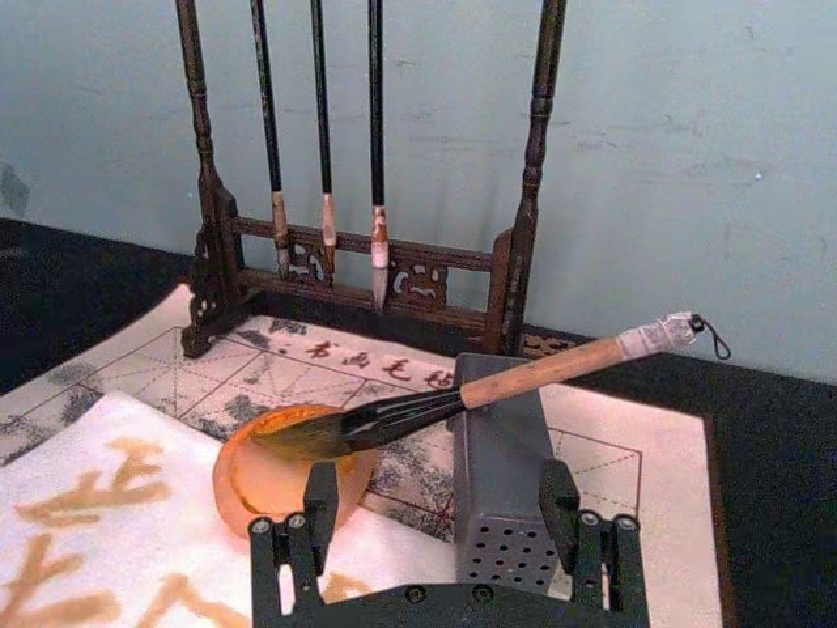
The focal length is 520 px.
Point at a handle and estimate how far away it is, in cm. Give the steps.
Position in the image: (670, 332)
Edges: (460, 394), (691, 326)
Span in the image = √((691 - 460)² + (394 - 326)²) = 241 px
True span ≈ 11.3 cm
Depth = focal length × true span / span in the image = 520 × 11.3 / 241 = 24.4 cm
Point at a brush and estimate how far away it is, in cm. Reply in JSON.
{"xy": [375, 424], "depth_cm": 28.1}
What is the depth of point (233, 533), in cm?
27.9
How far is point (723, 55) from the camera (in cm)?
34.6
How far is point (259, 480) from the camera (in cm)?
29.6
